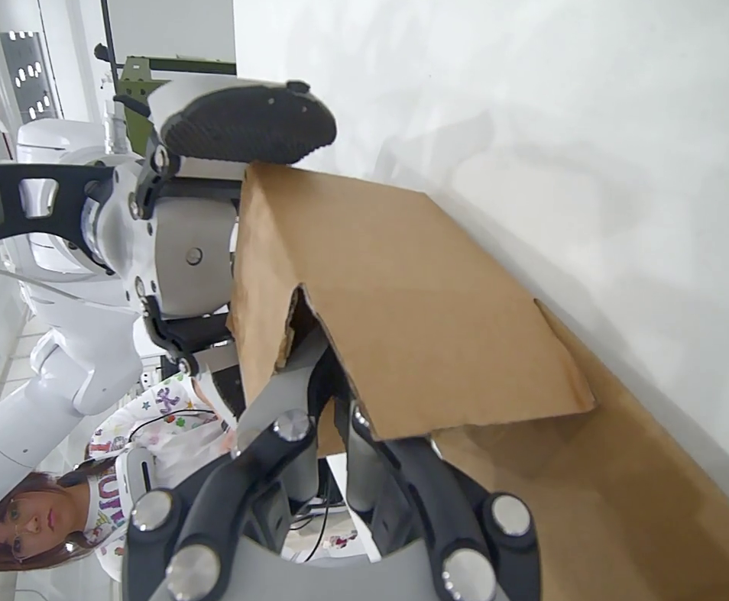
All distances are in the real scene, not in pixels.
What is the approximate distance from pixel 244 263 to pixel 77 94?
6755 mm

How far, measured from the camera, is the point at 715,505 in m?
0.083

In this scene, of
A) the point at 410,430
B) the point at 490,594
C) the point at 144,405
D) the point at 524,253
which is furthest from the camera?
the point at 144,405

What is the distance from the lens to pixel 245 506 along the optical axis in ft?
0.212

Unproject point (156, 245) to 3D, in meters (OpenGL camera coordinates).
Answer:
(-0.085, 0.024, -0.145)

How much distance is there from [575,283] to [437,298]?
4.5 cm

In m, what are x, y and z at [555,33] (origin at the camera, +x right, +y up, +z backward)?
(0.057, 0.080, -0.107)

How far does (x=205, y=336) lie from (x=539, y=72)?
164 millimetres

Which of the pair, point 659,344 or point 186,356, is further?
point 186,356

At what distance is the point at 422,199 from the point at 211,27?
1431 millimetres

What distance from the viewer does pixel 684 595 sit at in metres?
0.087

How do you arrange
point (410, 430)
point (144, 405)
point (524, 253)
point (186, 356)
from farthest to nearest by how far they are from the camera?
point (144, 405)
point (186, 356)
point (524, 253)
point (410, 430)

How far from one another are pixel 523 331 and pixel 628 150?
2.19 inches

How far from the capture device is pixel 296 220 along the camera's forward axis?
0.112m

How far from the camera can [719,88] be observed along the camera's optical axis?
0.075 metres

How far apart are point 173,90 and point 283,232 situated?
0.050 metres

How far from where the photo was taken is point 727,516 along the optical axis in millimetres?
81

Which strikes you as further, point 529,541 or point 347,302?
point 347,302

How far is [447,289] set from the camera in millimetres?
114

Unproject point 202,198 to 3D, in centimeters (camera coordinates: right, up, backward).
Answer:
(-6.6, 4.3, -14.8)

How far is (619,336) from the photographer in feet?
0.343

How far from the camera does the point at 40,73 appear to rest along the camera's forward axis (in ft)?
15.119

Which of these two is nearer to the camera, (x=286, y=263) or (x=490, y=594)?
(x=490, y=594)
